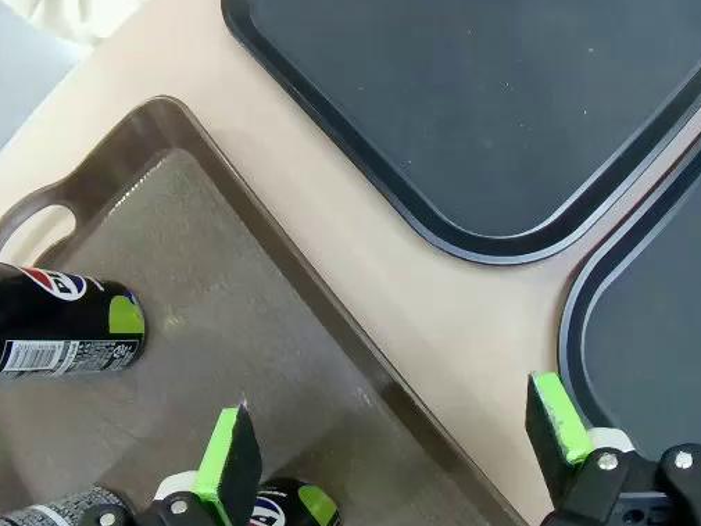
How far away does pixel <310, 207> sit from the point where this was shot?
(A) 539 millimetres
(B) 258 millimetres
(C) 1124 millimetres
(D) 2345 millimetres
B
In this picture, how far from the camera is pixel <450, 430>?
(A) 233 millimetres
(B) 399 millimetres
A
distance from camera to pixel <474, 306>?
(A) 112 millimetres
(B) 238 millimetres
B
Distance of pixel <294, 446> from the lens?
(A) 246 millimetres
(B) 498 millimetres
A
